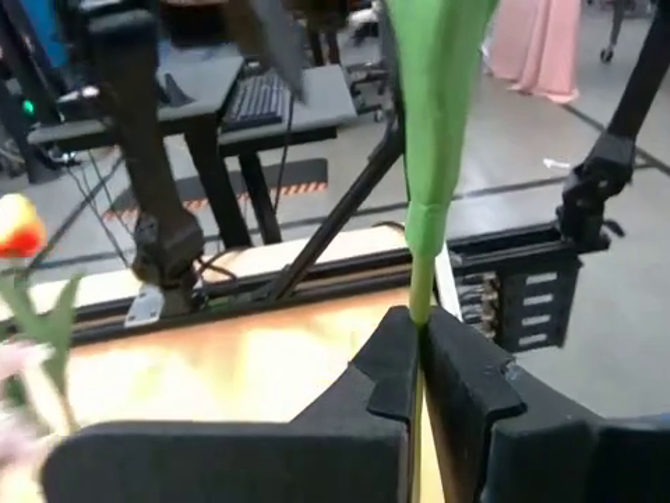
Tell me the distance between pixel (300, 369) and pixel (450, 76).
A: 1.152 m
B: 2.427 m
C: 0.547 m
C: 0.547 m
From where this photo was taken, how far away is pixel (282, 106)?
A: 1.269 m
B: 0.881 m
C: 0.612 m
A: 1.269 m
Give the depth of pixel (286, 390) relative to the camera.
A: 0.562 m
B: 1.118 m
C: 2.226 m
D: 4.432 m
A: 0.562 m
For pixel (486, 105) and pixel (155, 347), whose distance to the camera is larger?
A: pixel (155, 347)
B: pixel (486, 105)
B: pixel (486, 105)
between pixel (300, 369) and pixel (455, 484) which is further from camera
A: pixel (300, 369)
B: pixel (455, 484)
A: pixel (300, 369)
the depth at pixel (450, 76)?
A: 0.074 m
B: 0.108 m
A: 0.074 m
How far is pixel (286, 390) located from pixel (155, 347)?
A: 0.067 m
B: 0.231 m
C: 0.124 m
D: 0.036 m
B: 0.231 m
